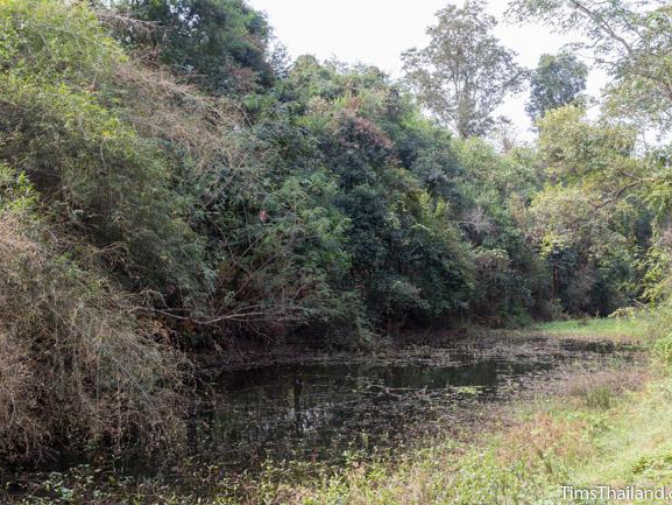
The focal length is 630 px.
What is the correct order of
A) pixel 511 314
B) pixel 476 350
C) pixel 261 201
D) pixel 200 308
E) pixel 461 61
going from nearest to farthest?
pixel 200 308 → pixel 261 201 → pixel 476 350 → pixel 511 314 → pixel 461 61

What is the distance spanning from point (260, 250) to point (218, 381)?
12.8 feet

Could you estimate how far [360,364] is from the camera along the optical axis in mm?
18333

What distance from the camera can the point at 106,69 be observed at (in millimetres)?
11067

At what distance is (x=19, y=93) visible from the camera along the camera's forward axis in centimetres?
868

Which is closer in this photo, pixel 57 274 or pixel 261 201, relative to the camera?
pixel 57 274

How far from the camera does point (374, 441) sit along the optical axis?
9.19 metres

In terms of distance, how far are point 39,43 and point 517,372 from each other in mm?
12756

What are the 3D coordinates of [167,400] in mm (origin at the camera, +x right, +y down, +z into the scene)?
(-2373, 2078, 8797)

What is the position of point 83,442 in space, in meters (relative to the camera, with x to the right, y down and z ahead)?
(-3.51, 2.63, 8.68)

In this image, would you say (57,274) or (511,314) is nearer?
(57,274)

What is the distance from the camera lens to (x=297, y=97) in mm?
21788

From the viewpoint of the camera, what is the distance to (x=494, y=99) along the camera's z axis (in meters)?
41.4

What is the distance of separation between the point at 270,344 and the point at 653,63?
42.0ft

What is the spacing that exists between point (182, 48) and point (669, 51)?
513 inches

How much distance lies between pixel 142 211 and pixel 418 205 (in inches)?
664

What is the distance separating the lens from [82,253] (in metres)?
8.93

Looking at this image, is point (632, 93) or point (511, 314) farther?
point (511, 314)

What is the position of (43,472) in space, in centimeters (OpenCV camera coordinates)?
(-351, 264, 751)

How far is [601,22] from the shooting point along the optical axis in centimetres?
1440

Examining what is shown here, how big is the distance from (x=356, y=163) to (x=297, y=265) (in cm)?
604

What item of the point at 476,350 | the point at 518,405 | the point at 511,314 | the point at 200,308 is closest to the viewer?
the point at 518,405

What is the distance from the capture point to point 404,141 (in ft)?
95.1
